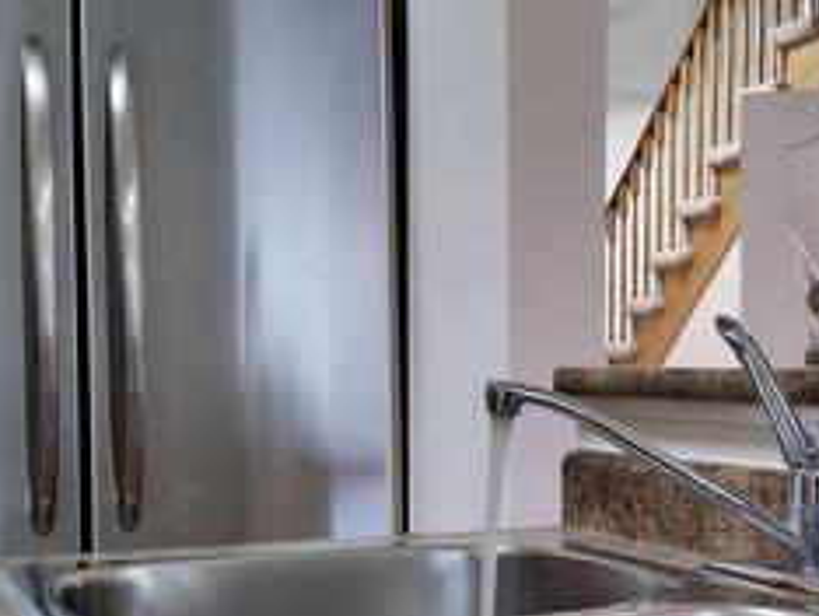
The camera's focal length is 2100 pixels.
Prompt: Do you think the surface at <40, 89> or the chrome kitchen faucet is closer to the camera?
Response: chrome kitchen faucet

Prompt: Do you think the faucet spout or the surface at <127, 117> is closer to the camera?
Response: faucet spout

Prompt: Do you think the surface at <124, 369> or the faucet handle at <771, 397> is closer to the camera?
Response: faucet handle at <771, 397>

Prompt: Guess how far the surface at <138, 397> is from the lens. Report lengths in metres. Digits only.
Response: 1.79

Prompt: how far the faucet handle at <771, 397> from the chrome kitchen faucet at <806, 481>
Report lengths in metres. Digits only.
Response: 0.05

